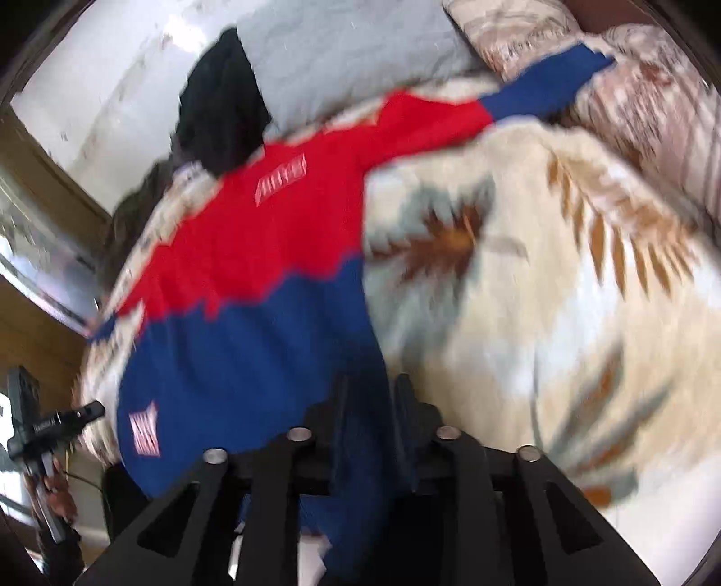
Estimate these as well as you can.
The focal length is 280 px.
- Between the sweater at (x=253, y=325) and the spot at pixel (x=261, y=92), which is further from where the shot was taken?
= spot at pixel (x=261, y=92)
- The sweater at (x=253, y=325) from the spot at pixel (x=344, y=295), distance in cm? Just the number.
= 8.4
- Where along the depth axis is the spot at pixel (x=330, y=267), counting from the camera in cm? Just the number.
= 21.8
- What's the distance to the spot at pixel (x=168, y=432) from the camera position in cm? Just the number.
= 21.1
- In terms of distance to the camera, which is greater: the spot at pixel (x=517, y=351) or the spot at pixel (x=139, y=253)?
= spot at pixel (x=139, y=253)
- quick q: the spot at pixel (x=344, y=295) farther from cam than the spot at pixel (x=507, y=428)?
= yep
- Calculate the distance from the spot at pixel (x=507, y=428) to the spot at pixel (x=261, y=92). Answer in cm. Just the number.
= 63.2
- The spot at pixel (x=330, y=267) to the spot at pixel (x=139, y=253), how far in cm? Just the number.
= 77.2
